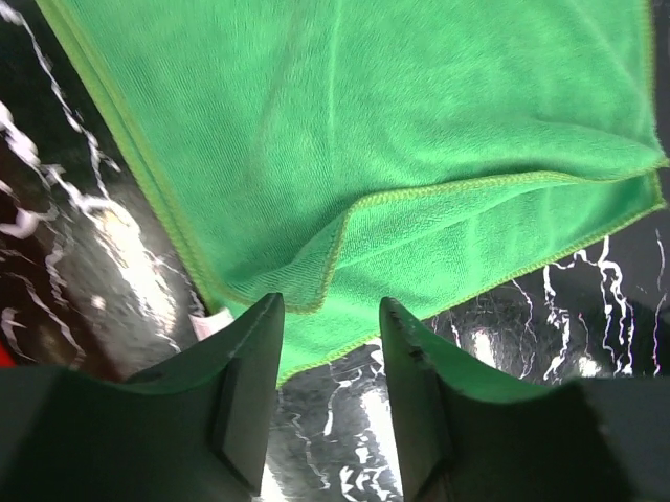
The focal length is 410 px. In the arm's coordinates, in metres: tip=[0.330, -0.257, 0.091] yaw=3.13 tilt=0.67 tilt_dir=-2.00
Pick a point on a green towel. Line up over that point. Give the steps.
Green towel: at (336, 154)
Going straight down, the gripper lands at: (298, 266)
Gap right in the picture ≈ 0.024 m
Gap up in the picture ≈ 0.053 m
Picture right, in the arm's axes = (cos(yaw), sin(yaw)) = (cos(3.13), sin(3.13)) = (-1.000, 0.012)
Picture up, in the arm's axes = (-sin(yaw), cos(yaw)) = (-0.012, -1.000)
Move = gap right × picture right + gap up × picture up = 0.024 × (-1.000, 0.012) + 0.053 × (-0.012, -1.000) = (-0.025, -0.053) m
Target = tip + move = (0.330, -0.257) + (-0.025, -0.053) = (0.305, -0.310) m
Length of the move = √((-0.025)² + (-0.053)²) = 0.059 m
Lined up before the move (within 0.02 m)? 0.059 ≥ 0.02, so no
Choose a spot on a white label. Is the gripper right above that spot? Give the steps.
White label: at (201, 324)
Going straight down, the gripper lands at: (298, 266)
Gap right in the picture ≈ -0.048 m
Gap up in the picture ≈ -0.032 m
Picture right, in the arm's axes = (cos(yaw), sin(yaw)) = (cos(3.13), sin(3.13)) = (-1.000, 0.012)
Picture up, in the arm's axes = (-sin(yaw), cos(yaw)) = (-0.012, -1.000)
Move = gap right × picture right + gap up × picture up = -0.048 × (-1.000, 0.012) + (-0.032) × (-0.012, -1.000) = (0.048, 0.031) m
Target = tip + move = (0.330, -0.257) + (0.048, 0.031) = (0.378, -0.226) m
Length of the move = √(0.048² + 0.031²) = 0.057 m
Lined up (within 0.02 m)? 0.057 ≥ 0.02, so no
